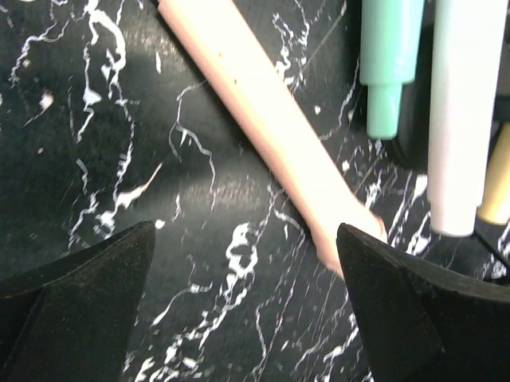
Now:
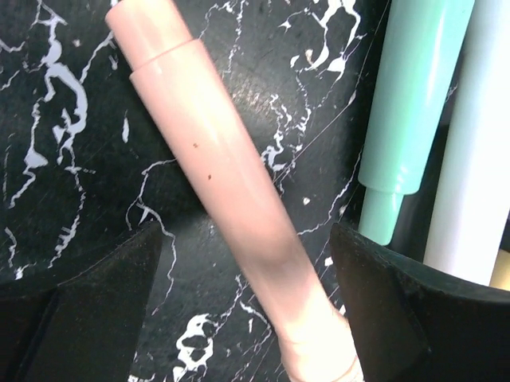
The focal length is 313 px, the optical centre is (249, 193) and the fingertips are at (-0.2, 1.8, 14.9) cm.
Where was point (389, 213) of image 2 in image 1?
[392, 105]
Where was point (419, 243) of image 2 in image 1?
[422, 136]
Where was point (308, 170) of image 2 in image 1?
[315, 81]
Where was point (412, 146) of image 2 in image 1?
[402, 37]
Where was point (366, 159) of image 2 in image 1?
[364, 59]
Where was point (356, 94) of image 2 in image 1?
[346, 4]
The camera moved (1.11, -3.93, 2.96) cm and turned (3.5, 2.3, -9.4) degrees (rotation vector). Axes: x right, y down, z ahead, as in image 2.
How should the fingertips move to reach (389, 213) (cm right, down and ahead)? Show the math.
In image 1: (392, 105)
Lens distortion: small
With the camera's turn undone = (392, 105) rotated by (-3.5, -2.3, 9.4) degrees = (386, 149)
Shift in y = 149 − 213 = -64 px
Pixels from centre = 149 − 193 = -44 px
Depth = (focal length × move down − pixels from centre × move ahead) / shift = (313 × (-3.93) − (-44) × 2.96) / (-64) = (-1230.09 − (-130.24)) / (-64) = -1099.85 / (-64) = 17.2 cm
Right of the camera = (x − centre x) × depth / focal length = (389 − 249) × 17.2 / 313 = 7.7 cm
Down from the camera = (y − centre y) × depth / focal length = (213 − 193) × 17.2 / 313 = 1.1 cm
From the fingertips = (right, down, depth) − fingertips = (7.7, 1.1, 17.2) − (-0.2, 1.8, 14.9) = (7.9, -0.7, 2.3) cm
Would closing now pinch that exact spot? no
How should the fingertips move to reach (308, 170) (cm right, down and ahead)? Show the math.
In image 1: (315, 81)
Lens distortion: small
With the camera's turn undone = (315, 81) rotated by (-3.5, -2.3, 9.4) degrees = (316, 114)
Shift in y = 114 − 170 = -56 px
Pixels from centre = 114 − 193 = -79 px
Depth = (focal length × move down − pixels from centre × move ahead) / shift = (313 × (-3.93) − (-79) × 2.96) / (-56) = (-1230.09 − (-233.84)) / (-56) = -996.25 / (-56) = 17.8 cm
Right of the camera = (x − centre x) × depth / focal length = (308 − 249) × 17.8 / 313 = 3.4 cm
Down from the camera = (y − centre y) × depth / focal length = (170 − 193) × 17.8 / 313 = -1.3 cm
From the fingertips = (right, down, depth) − fingertips = (3.4, -1.3, 17.8) − (-0.2, 1.8, 14.9) = (3.6, -3.1, 2.9) cm
Would closing now pinch that exact spot? no
